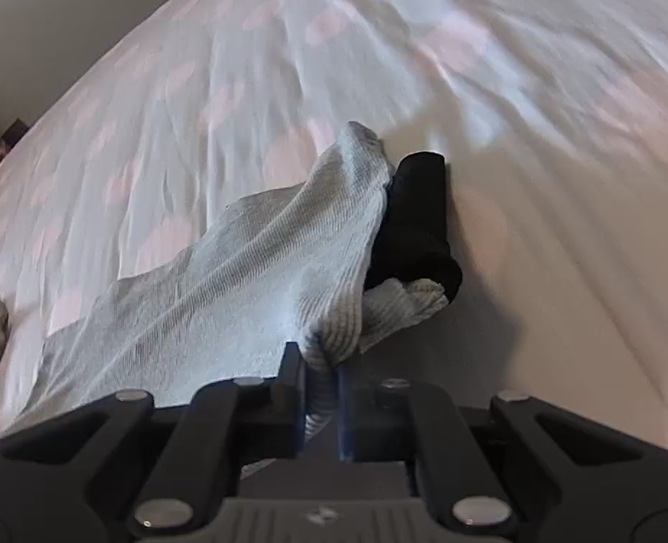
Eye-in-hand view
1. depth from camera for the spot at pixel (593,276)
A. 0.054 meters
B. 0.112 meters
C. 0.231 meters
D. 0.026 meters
C
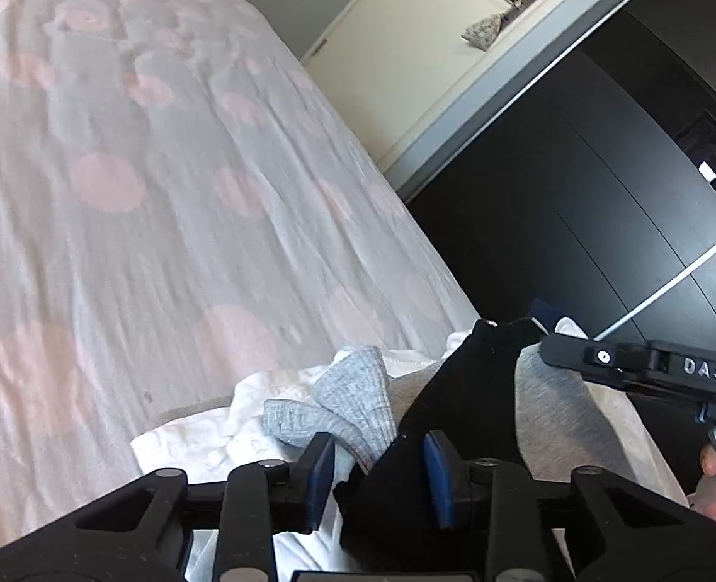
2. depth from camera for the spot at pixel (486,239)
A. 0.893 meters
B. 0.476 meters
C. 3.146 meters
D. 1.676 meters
D
